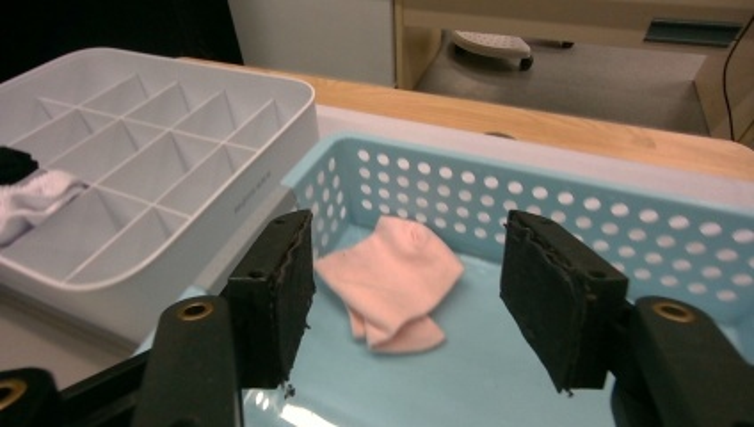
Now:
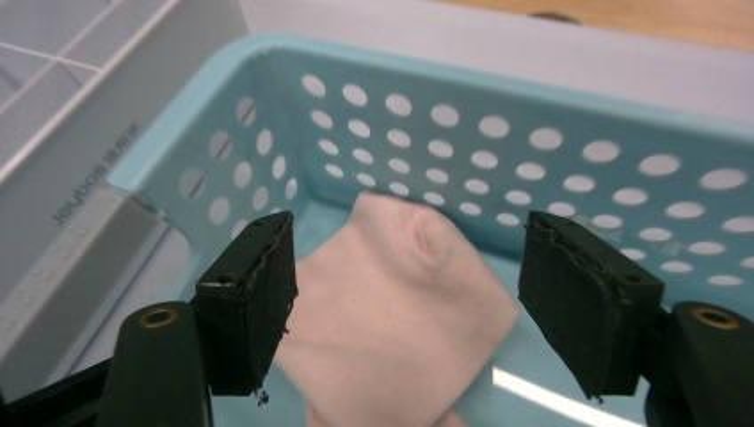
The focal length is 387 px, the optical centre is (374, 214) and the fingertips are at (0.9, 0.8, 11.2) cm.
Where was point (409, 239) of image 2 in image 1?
[408, 236]
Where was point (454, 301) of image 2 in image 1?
[430, 264]
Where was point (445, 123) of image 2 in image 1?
[425, 172]
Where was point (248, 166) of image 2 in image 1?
[328, 191]
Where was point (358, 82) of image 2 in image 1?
[385, 153]
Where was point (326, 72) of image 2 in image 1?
[371, 148]
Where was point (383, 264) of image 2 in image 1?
[392, 250]
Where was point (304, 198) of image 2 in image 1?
[348, 222]
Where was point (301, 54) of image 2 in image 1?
[360, 140]
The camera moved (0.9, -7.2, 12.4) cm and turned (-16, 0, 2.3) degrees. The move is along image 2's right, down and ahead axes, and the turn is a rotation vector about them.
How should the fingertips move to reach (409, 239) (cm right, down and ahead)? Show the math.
In image 1: (408, 236)
Lens distortion: small
Corrected for the turn = (408, 236) rotated by (16, 0, -2.3) degrees = (407, 125)
Parallax in y = 125 − 239 = -114 px
Pixels from centre = 125 − 214 = -89 px
Depth = (focal length × move down − pixels from centre × move ahead) / parallax = (387 × (-7.2) − (-89) × 12.4) / (-114) = (-2786.4 − (-1103.6)) / (-114) = -1682.8 / (-114) = 14.8 cm
Right of the camera = (x − centre x) × depth / focal length = (409 − 374) × 14.8 / 387 = 1.3 cm
Down from the camera = (y − centre y) × depth / focal length = (239 − 214) × 14.8 / 387 = 1.0 cm
Offset = (right, down, depth) − fingertips = (1.3, 1.0, 14.8) − (0.9, 0.8, 11.2) = (0.4, 0.2, 3.6) cm
Between the fingers? no
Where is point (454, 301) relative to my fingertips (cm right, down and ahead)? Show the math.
In image 1: (430, 264)
Lens distortion: small
Corrected for the turn = (430, 264) rotated by (16, 0, -2.3) degrees = (430, 153)
Parallax in y = 153 − 301 = -148 px
Pixels from centre = 153 − 214 = -61 px
Depth = (focal length × move down − pixels from centre × move ahead) / parallax = (387 × (-7.2) − (-61) × 12.4) / (-148) = (-2786.4 − (-756.4)) / (-148) = -2030 / (-148) = 13.7 cm
Right of the camera = (x − centre x) × depth / focal length = (454 − 374) × 13.7 / 387 = 2.8 cm
Down from the camera = (y − centre y) × depth / focal length = (301 − 214) × 13.7 / 387 = 3.1 cm
Offset = (right, down, depth) − fingertips = (2.8, 3.1, 13.7) − (0.9, 0.8, 11.2) = (1.9, 2.3, 2.5) cm
Between the fingers? no
